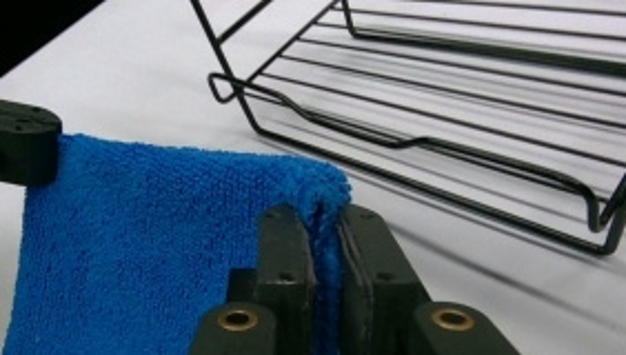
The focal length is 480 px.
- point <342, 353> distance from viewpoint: 3 in
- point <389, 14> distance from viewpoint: 14 in
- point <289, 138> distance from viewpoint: 11 in
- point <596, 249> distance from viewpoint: 7 in
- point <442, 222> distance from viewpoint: 9 in
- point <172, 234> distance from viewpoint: 6 in
